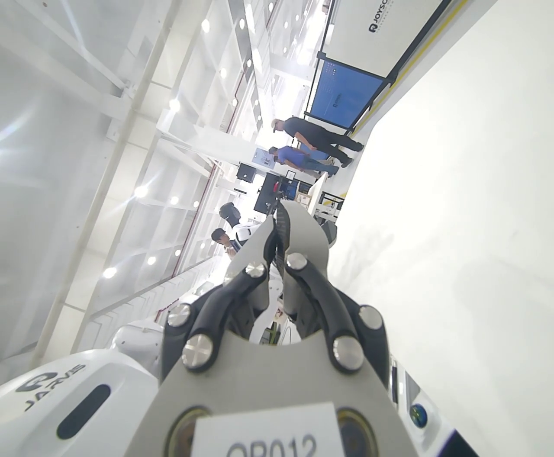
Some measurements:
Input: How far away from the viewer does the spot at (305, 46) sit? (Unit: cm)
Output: 528.5cm from the camera.
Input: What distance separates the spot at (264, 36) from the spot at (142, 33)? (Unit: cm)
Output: 305.6cm
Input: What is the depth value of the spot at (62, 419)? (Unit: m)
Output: 0.225m.
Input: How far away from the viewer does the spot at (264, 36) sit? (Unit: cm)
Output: That's 478.4cm.
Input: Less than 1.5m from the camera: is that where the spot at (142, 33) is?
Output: No.
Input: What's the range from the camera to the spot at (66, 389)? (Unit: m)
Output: Around 0.256m.
